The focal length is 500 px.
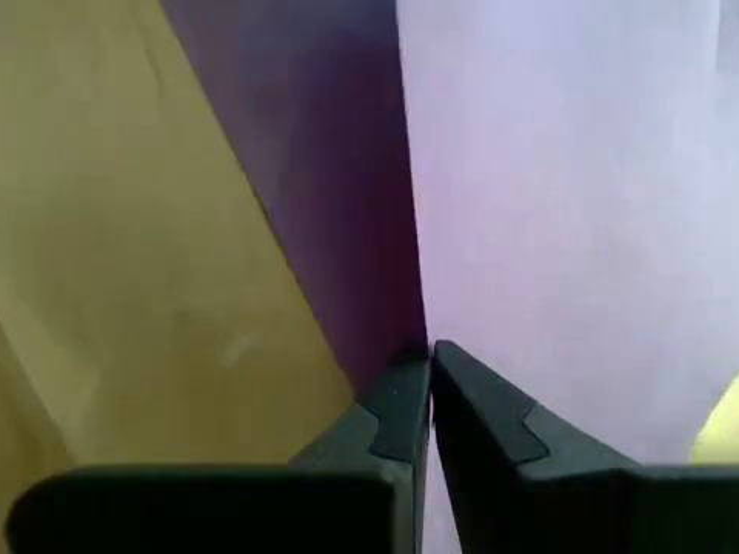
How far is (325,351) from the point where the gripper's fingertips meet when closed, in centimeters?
2.6

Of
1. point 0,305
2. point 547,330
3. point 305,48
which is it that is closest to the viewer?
point 0,305

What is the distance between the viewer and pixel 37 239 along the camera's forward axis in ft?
0.28

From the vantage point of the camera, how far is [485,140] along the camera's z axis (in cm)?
14.4

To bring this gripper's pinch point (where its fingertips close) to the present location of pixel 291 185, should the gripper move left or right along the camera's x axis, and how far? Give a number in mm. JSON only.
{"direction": "left", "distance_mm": 32}

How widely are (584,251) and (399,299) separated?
0.08 metres

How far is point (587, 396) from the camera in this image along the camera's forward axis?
0.17m

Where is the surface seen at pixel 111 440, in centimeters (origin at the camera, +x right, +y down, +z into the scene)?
(-4.7, 3.0, 9.3)

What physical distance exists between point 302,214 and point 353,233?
0.046 ft

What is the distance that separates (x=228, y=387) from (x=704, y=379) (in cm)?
22.3

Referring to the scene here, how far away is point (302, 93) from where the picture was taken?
114 mm

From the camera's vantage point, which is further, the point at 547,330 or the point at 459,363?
the point at 547,330

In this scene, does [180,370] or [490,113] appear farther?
[490,113]

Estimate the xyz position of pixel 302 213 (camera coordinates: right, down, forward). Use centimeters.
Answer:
(-1.5, -1.4, 11.4)

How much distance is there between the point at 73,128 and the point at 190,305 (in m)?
0.04

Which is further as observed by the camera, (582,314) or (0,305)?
(582,314)

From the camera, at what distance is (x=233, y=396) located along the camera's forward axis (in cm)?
10.5

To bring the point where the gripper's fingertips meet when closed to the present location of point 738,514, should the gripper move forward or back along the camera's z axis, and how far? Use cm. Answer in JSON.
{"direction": "back", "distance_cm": 7.5}

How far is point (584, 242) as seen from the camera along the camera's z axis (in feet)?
0.56

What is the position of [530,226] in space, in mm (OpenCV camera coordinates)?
(51, -16, 155)

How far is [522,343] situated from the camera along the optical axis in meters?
0.15

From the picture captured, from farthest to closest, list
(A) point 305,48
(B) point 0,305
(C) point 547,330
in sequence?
(C) point 547,330, (A) point 305,48, (B) point 0,305

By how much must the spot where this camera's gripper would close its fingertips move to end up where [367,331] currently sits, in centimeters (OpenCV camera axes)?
(-1.5, -0.5, 1.5)

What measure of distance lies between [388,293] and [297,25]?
6.6 centimetres

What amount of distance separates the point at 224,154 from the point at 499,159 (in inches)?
3.22

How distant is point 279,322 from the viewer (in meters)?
0.11

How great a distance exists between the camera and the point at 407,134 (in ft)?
0.42
